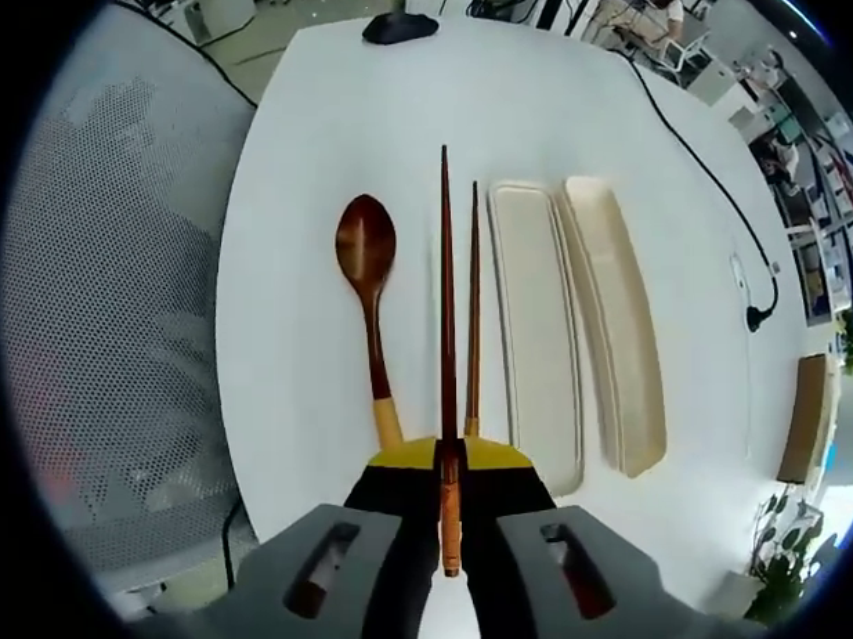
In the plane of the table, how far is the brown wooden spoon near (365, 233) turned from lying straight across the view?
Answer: 85 deg
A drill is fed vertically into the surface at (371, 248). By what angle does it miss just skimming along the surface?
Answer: 70 deg
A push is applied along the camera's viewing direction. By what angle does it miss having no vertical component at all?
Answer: 80 deg
